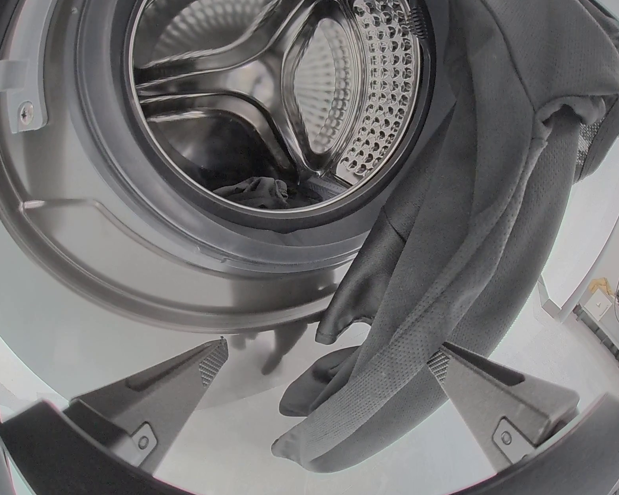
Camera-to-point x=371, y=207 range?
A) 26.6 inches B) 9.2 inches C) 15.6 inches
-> B)
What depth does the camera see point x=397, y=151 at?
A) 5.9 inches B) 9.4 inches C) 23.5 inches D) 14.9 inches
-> B)
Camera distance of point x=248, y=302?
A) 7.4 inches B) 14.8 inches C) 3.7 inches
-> A)
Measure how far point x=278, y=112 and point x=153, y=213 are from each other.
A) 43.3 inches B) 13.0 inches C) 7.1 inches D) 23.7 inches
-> B)
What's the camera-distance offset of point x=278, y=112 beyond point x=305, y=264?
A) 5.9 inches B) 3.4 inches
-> A)
